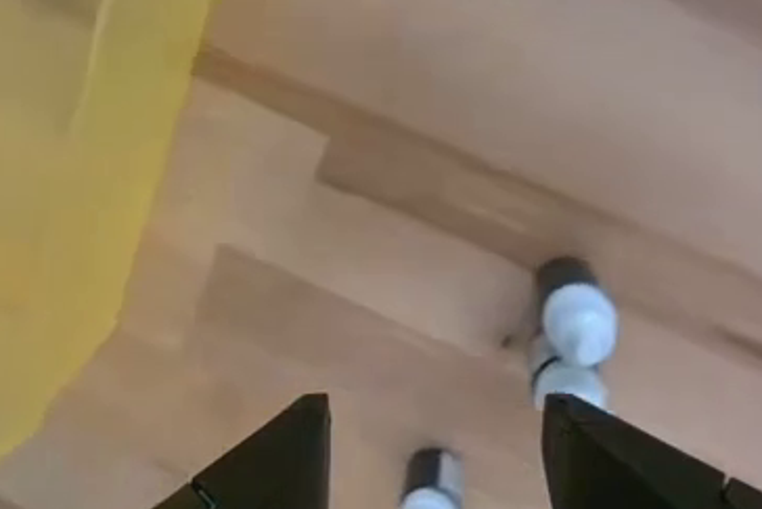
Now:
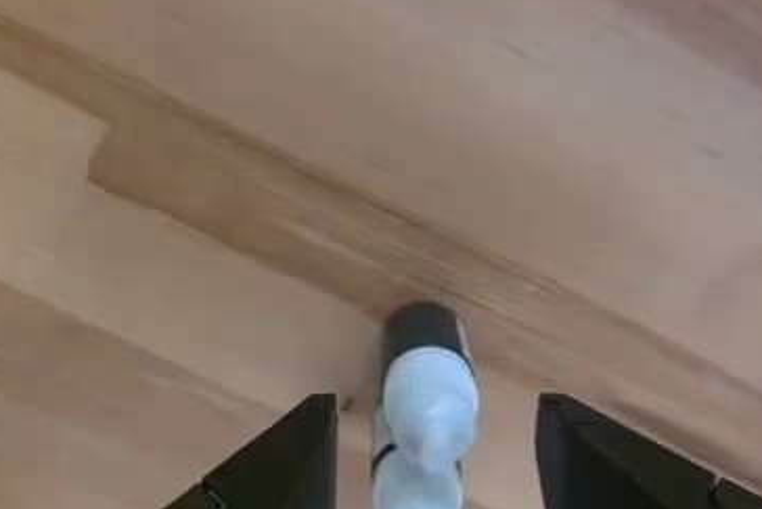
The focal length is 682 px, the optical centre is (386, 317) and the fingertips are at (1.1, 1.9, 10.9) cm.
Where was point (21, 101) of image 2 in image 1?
[271, 126]
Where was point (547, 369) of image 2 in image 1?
[667, 306]
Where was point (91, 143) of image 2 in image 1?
[318, 152]
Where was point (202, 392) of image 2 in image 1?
[393, 332]
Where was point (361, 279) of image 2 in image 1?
[516, 240]
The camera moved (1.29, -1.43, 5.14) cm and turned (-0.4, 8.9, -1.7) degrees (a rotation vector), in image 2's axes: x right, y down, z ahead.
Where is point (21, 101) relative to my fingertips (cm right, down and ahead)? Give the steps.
In image 1: (271, 126)
Lens distortion: small
Corrected for the turn = (271, 126) rotated by (0.4, -8.9, 1.7) degrees = (164, 108)
Parallax in x = 164 − 21 = 143 px
Pixels from centre = 164 − 386 = -222 px
Depth = (focal length × move right − pixels from centre × move ahead) / parallax = (682 × 1.29 − (-222) × 5.14) / 143 = (879.78 − (-1141.08)) / 143 = 2020.86 / 143 = 14.1 cm
Right of the camera = (x − centre x) × depth / focal length = (21 − 386) × 14.1 / 682 = -7.5 cm
Down from the camera = (y − centre y) × depth / focal length = (101 − 317) × 14.1 / 682 = -4.5 cm
Offset = (right, down, depth) − fingertips = (-7.5, -4.5, 14.1) − (1.1, 1.9, 10.9) = (-8.6, -6.4, 3.2) cm
If I closed now, would that point be between the fingertips? no
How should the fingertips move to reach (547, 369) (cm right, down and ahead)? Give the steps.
In image 1: (667, 306)
Lens distortion: small
Corrected for the turn = (667, 306) rotated by (0.4, -8.9, 1.7) degrees = (550, 308)
Parallax in y = 308 − 369 = -61 px
Pixels from centre = 308 − 317 = -9 px
Depth = (focal length × move down − pixels from centre × move ahead) / parallax = (682 × (-1.43) − (-9) × 5.14) / (-61) = (-975.26 − (-46.26)) / (-61) = -929 / (-61) = 15.2 cm
Right of the camera = (x − centre x) × depth / focal length = (547 − 386) × 15.2 / 682 = 3.6 cm
Down from the camera = (y − centre y) × depth / focal length = (369 − 317) × 15.2 / 682 = 1.2 cm
Offset = (right, down, depth) − fingertips = (3.6, 1.2, 15.2) − (1.1, 1.9, 10.9) = (2.5, -0.7, 4.3) cm
If I closed now, would that point be between the fingertips? no
